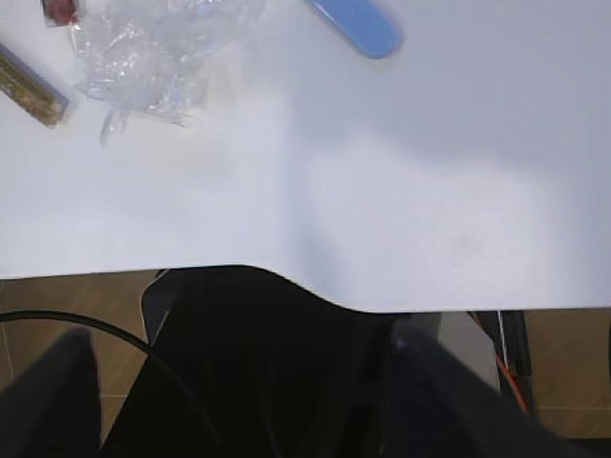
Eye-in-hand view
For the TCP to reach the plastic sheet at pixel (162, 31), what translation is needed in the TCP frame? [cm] left by 2.9 / up by 2.2 / forward by 20.2
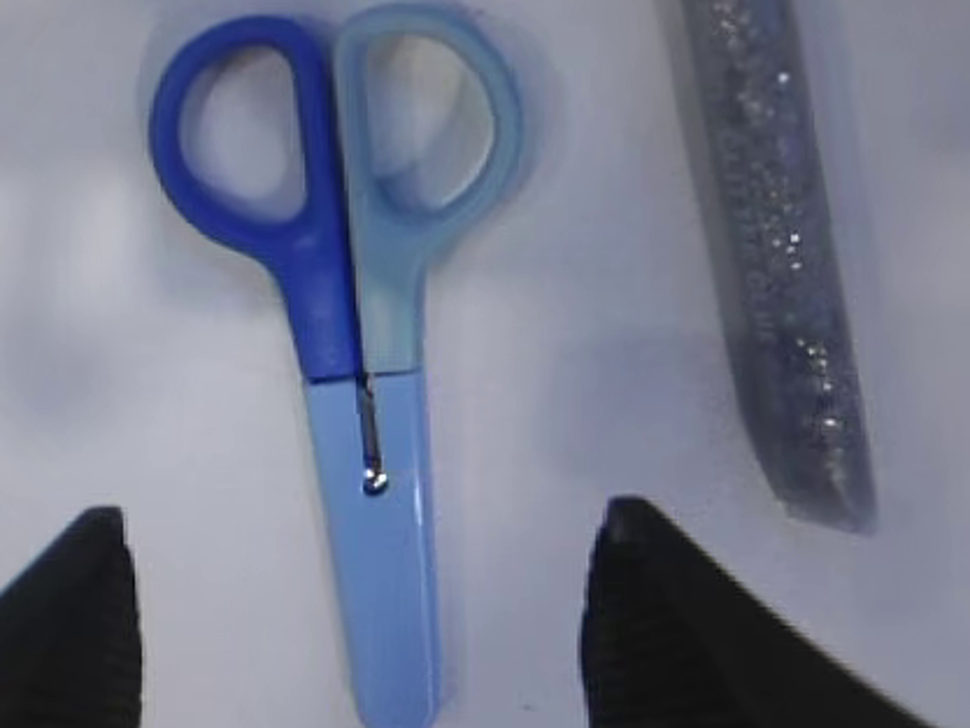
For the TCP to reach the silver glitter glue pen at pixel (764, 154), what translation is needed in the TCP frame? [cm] right by 5.8 / up by 2.5 / forward by 5.3
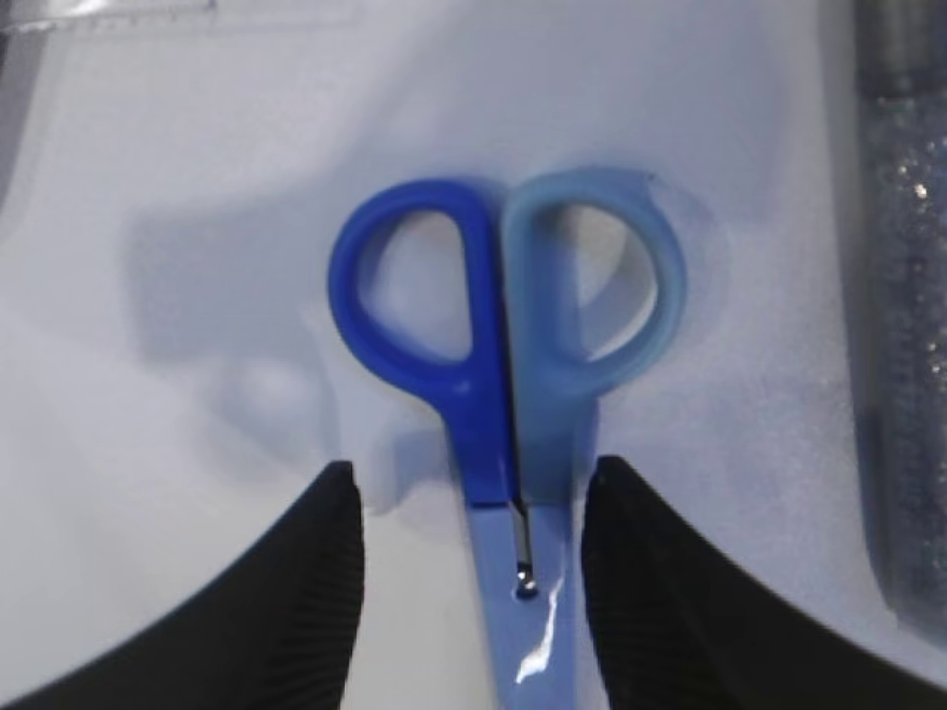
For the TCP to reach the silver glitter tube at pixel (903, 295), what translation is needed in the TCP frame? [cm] right by 6.0 / up by 3.6 / back by 0.8
